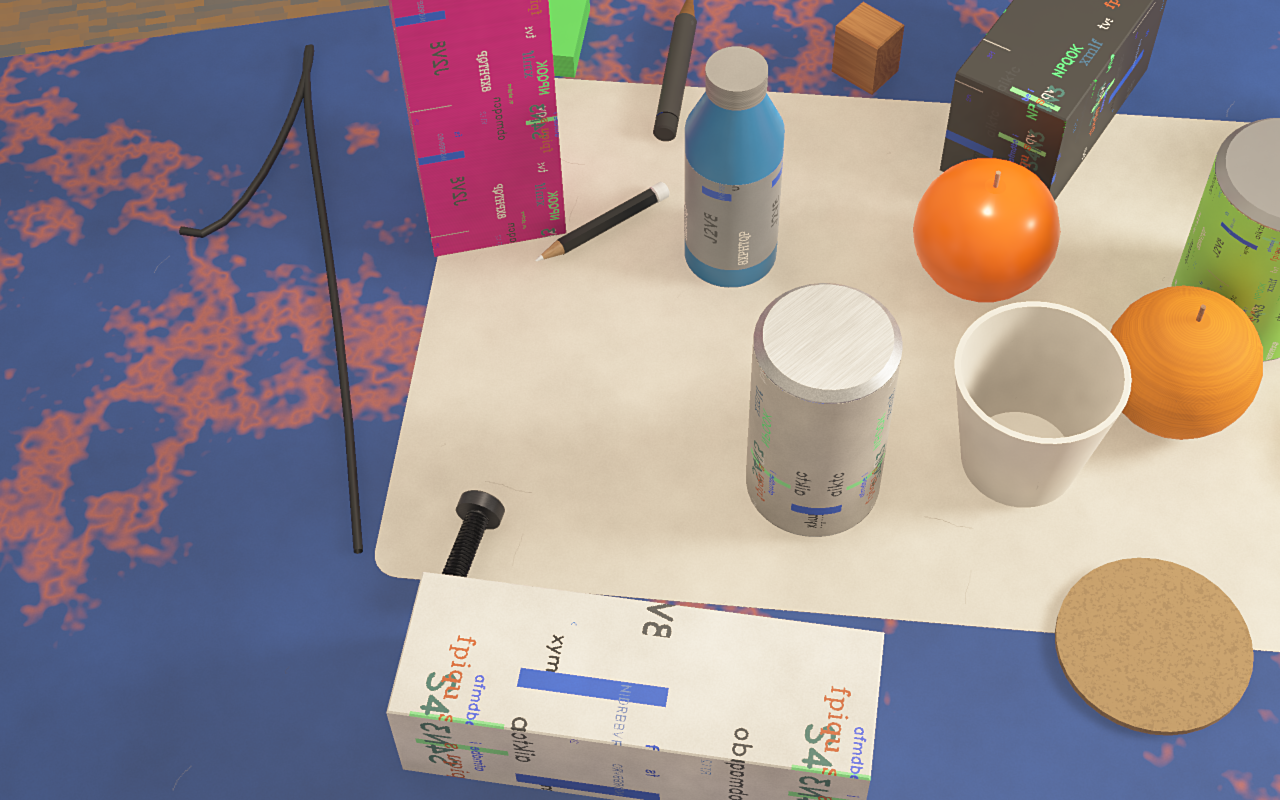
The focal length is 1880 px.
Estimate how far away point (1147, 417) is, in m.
0.910
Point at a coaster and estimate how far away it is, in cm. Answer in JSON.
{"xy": [1154, 646], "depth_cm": 87.2}
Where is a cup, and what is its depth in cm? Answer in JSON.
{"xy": [1035, 395], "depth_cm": 93.8}
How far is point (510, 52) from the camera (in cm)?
90.6
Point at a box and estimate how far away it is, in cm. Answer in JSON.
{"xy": [632, 696], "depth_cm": 80.0}
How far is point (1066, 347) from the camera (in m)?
0.908
